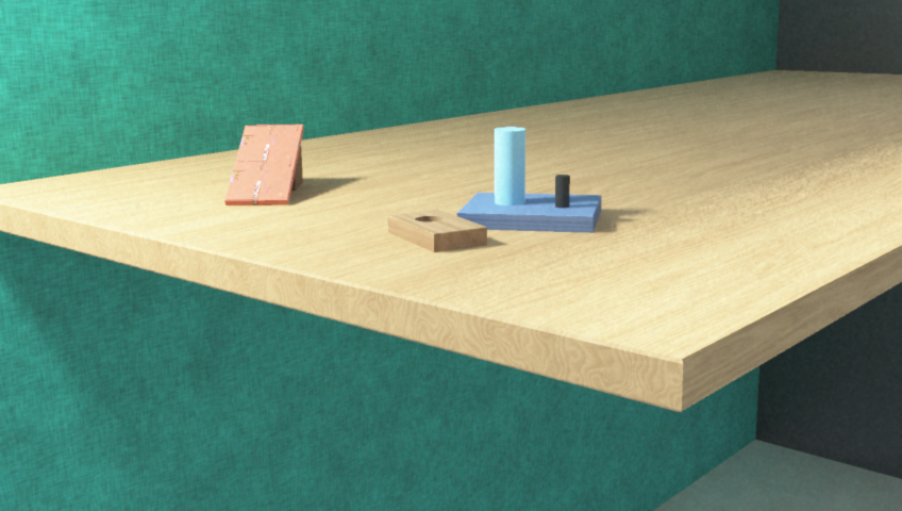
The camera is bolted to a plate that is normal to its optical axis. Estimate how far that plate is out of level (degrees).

76°

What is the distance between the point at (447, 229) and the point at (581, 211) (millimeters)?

126 millimeters

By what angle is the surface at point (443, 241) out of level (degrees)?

90°

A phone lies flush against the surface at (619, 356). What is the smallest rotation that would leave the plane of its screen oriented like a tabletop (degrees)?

90°

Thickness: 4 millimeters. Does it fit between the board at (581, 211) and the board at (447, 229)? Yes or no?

Yes

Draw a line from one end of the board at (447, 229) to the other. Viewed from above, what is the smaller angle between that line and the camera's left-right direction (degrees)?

62°

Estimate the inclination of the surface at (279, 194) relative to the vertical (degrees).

62°

